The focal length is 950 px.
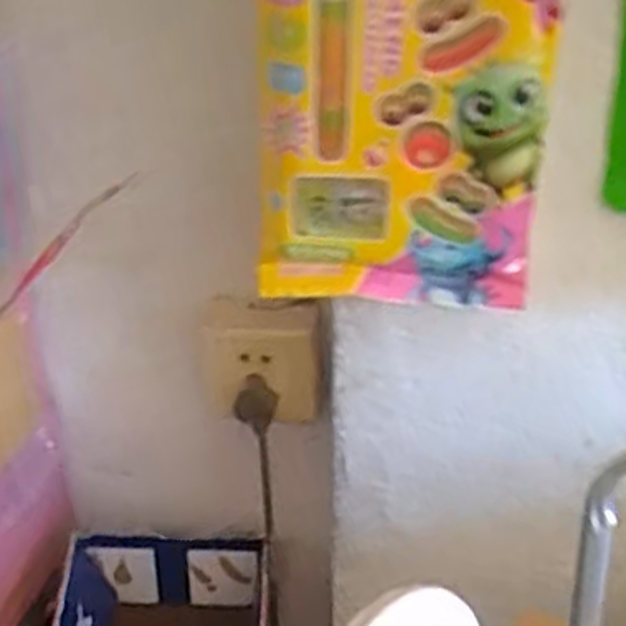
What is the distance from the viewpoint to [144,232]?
2.383ft

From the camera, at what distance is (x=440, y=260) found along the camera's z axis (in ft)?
1.744

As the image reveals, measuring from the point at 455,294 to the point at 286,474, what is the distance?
364mm

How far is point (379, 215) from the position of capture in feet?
1.740

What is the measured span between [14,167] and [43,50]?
8.9 centimetres

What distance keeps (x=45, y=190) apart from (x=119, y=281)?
0.102 meters

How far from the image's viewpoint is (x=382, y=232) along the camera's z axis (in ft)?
1.745

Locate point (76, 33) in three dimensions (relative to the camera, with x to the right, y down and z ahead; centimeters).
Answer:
(-16.5, -19.5, 64.7)

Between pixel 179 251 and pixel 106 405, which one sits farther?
pixel 106 405

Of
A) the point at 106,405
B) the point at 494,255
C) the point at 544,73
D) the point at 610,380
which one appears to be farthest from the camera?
the point at 106,405

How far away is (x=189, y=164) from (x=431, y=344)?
23.3 centimetres

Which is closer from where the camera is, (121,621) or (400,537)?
(400,537)

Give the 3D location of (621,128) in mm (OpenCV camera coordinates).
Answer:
(159, -96, 503)

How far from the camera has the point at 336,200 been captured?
20.51 inches

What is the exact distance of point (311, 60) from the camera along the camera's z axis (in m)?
0.478

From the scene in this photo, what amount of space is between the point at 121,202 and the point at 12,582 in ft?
1.158

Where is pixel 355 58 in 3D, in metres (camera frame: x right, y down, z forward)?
(0.021, -0.128, 0.477)

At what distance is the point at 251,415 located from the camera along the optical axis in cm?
70.7

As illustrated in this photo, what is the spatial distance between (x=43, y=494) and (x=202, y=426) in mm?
150

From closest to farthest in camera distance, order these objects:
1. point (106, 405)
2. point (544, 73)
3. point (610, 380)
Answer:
point (544, 73), point (610, 380), point (106, 405)

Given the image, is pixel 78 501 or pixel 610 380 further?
pixel 78 501

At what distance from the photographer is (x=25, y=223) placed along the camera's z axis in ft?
2.302

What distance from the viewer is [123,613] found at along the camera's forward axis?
2.944 feet
